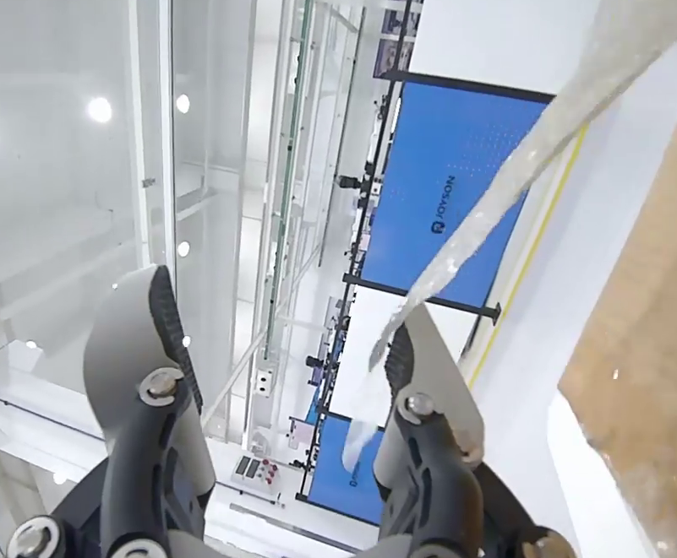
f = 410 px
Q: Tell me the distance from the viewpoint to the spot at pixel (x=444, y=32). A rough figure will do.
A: ~251cm.
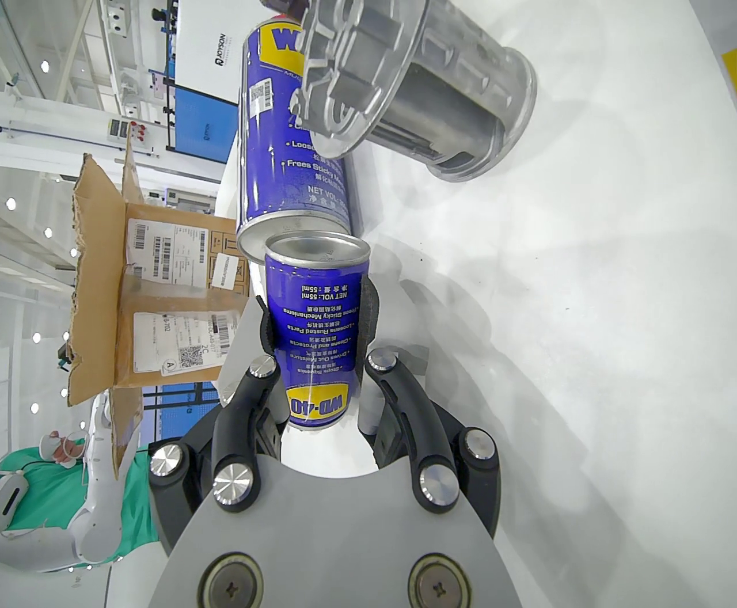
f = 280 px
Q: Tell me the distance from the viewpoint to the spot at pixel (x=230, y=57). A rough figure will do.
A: ~270cm.
